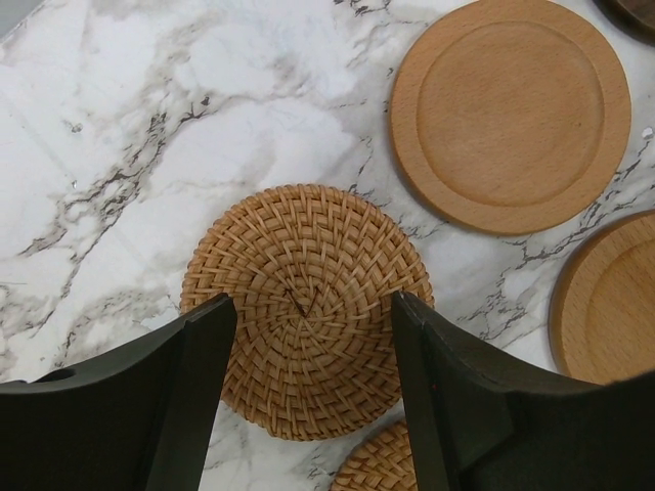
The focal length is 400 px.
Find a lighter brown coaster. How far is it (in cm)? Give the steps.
Location: (510, 101)
Opposite edges: (390, 117), (630, 117)
Apparent span = 630 - 390 = 240 px
Actual span ≈ 9.0 cm
Depth = focal length × actual span / apparent span = 400 × 9.0 / 240 = 15.0 cm
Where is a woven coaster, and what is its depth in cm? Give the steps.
Location: (310, 261)
Opposite edges: (259, 193), (366, 423)
Apparent span = √((366 - 259)² + (423 - 193)²) = 254 px
Actual span ≈ 9.5 cm
Depth = focal length × actual span / apparent span = 400 × 9.5 / 254 = 15.0 cm
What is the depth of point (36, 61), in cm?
16.2
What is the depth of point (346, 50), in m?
0.16
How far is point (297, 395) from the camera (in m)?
0.15
